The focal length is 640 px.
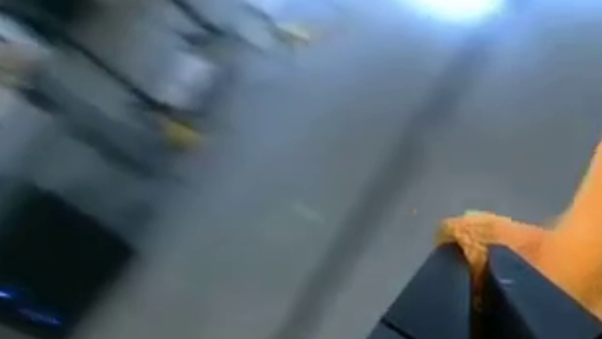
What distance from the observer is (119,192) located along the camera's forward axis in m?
3.202

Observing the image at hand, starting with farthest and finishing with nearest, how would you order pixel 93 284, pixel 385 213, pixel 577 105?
pixel 93 284 > pixel 385 213 > pixel 577 105

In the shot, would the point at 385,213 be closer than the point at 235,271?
Yes

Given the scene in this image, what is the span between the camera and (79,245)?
275.9 cm

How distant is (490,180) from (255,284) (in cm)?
89.5

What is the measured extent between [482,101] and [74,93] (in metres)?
1.912

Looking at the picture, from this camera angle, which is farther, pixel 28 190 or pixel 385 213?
pixel 28 190

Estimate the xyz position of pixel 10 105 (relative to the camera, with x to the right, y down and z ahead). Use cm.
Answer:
(-119.8, -27.2, 296.6)

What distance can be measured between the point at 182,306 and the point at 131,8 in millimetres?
1552

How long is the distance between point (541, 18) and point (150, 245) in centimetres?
184.4

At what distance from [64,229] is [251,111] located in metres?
0.900

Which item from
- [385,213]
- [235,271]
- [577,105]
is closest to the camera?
[577,105]

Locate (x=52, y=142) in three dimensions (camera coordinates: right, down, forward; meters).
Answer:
(-1.061, -0.117, 3.043)

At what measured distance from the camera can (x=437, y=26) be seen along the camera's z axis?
95.33 inches

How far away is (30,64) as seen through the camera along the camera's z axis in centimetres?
295.6

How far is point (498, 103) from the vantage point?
1945mm

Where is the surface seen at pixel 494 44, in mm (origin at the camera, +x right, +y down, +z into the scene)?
(674, -437, 2141)

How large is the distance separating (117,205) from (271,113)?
87.6cm

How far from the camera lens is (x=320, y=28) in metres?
2.975

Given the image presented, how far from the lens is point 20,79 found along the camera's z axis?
2.942 meters

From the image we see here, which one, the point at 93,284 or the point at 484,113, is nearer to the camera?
the point at 484,113

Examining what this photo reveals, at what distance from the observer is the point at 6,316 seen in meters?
2.661

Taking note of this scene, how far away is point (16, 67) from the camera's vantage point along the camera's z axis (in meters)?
2.934
